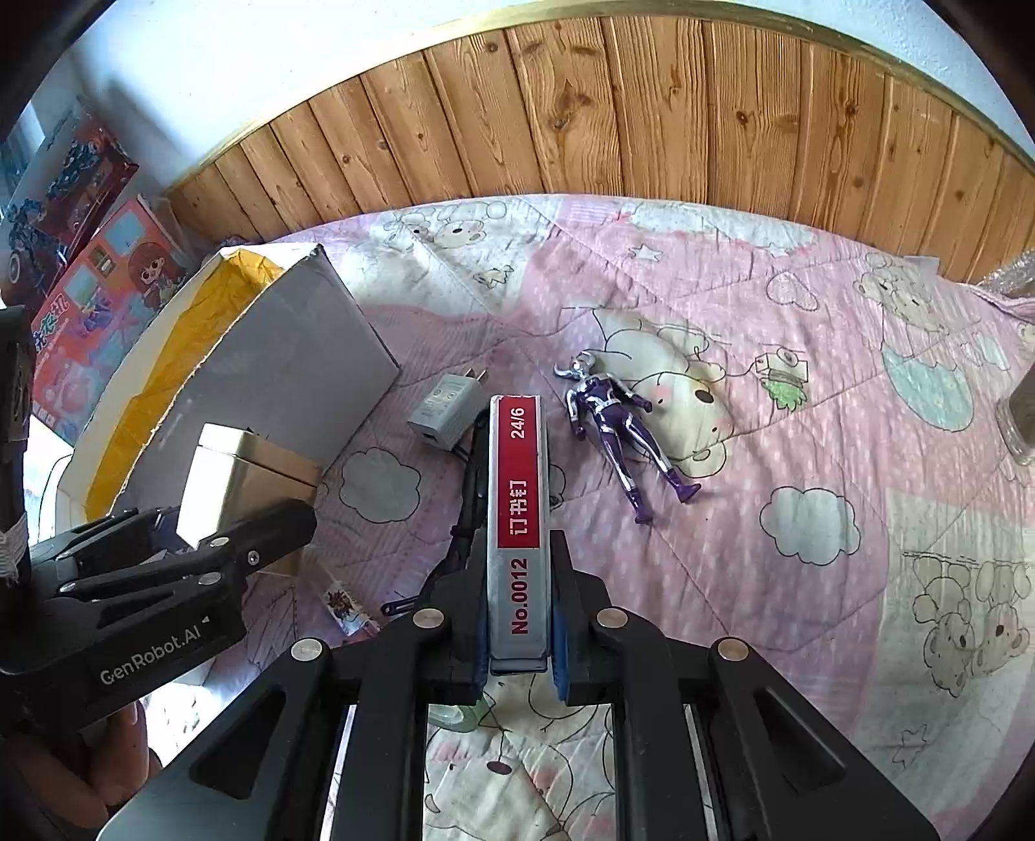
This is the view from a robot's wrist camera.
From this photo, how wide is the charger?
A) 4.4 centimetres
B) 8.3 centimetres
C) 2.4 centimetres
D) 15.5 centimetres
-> A) 4.4 centimetres
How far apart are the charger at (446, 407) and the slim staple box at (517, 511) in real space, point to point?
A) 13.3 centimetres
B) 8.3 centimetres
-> A) 13.3 centimetres
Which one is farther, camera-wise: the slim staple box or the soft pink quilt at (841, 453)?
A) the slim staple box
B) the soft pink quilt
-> B) the soft pink quilt
